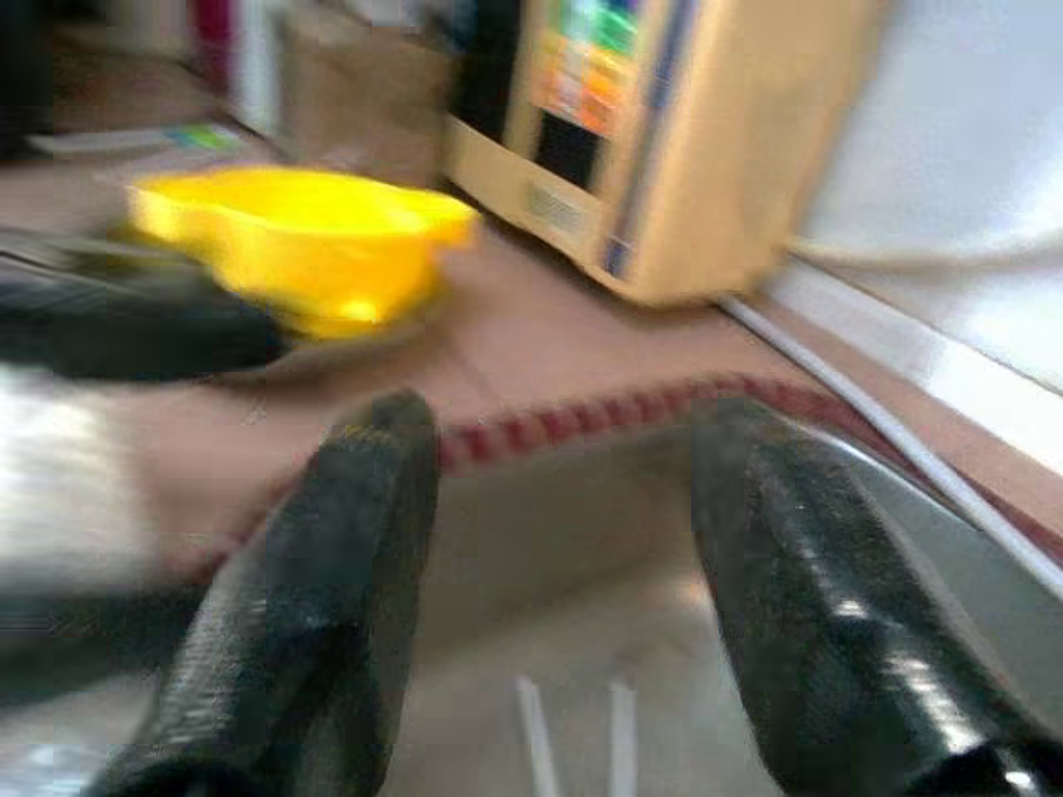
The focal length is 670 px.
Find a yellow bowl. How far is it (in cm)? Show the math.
Position in the image: (334, 248)
Edge pixels: (132, 218), (437, 277)
Span in pixels = sqrt((437 - 132)^2 + (277 - 218)^2) = 311 px
Actual span ≈ 13.1 cm
Distance = focal length * actual span / span in pixels = 670 * 13.1 / 311 = 28.2 cm
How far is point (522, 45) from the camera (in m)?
0.404
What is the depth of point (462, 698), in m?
0.338
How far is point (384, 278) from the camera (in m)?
0.290
